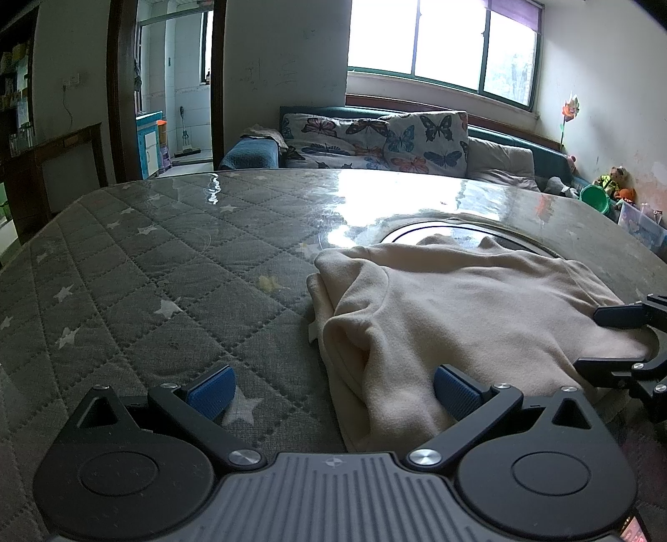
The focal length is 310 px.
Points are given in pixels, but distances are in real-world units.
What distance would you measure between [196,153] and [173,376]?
13.587 feet

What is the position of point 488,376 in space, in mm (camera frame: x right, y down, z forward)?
(80, 42, 143)

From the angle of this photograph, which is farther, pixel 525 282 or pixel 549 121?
pixel 549 121

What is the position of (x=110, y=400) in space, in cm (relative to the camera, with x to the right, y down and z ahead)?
(-7.3, 3.4, 7.7)

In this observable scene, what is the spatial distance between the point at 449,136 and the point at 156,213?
1.832m

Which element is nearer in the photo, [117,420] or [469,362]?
[117,420]

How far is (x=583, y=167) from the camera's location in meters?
1.832

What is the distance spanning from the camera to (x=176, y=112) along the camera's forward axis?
3.220m

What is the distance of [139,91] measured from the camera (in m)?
2.471

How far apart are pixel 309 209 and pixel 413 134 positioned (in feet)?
5.239

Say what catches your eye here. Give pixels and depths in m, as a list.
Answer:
- grey quilted star-print tabletop (138, 267): 0.242 m
- butterfly-print cushioned sofa (375, 142): 1.615 m

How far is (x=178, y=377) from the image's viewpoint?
15.7cm

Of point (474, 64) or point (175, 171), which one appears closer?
point (474, 64)

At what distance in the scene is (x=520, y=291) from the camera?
8.92 inches

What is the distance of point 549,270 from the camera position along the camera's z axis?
0.851 ft

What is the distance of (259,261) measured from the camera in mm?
259

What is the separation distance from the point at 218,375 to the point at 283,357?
5.3 centimetres

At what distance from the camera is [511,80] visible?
7.037 ft
